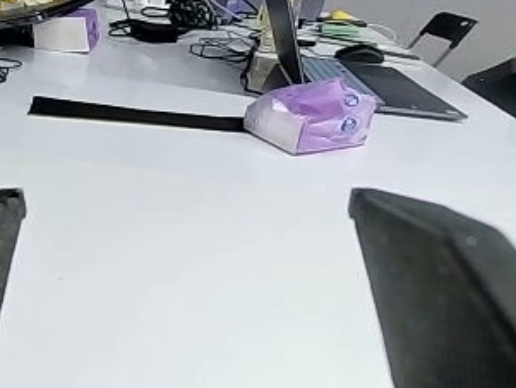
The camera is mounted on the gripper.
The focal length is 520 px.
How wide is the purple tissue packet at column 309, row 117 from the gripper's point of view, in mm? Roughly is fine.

79

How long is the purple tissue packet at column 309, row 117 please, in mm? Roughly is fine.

154

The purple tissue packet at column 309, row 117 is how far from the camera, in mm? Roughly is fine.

581

